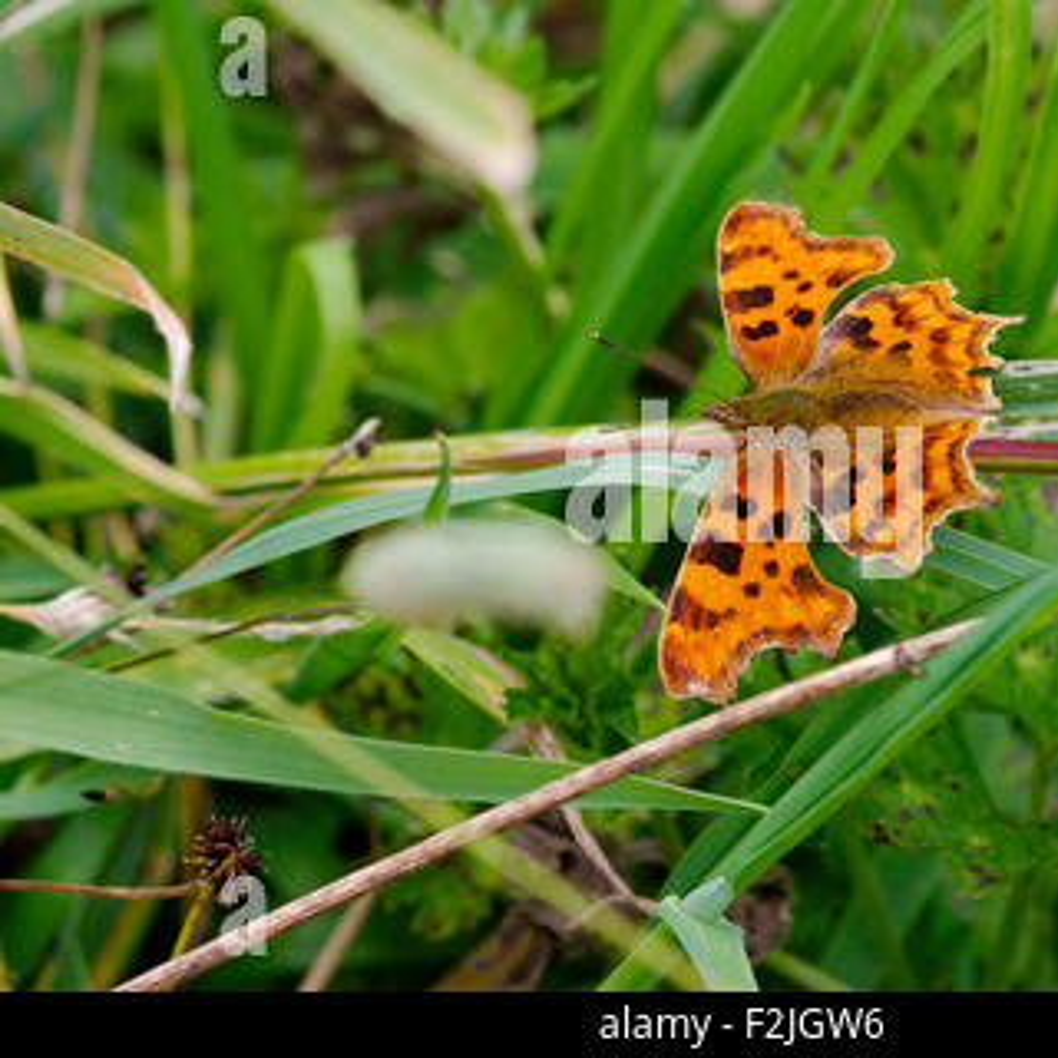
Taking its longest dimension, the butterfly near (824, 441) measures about 4.5 centimeters.
